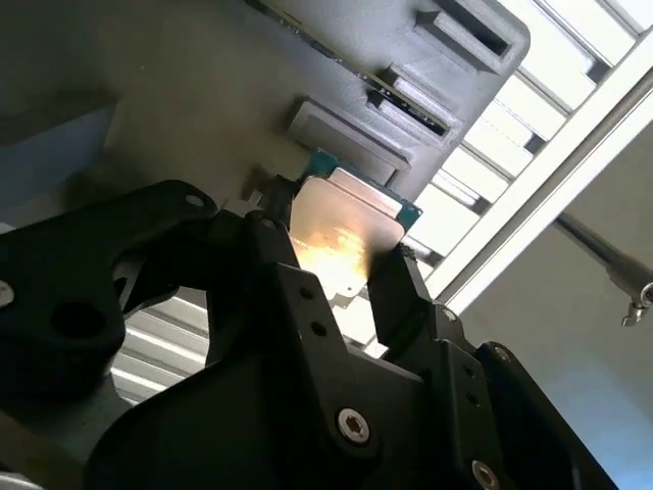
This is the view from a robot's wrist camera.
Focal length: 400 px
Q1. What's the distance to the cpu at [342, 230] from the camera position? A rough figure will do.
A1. 14 centimetres

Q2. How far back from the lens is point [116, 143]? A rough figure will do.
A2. 19 centimetres

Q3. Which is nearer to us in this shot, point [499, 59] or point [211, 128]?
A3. point [499, 59]

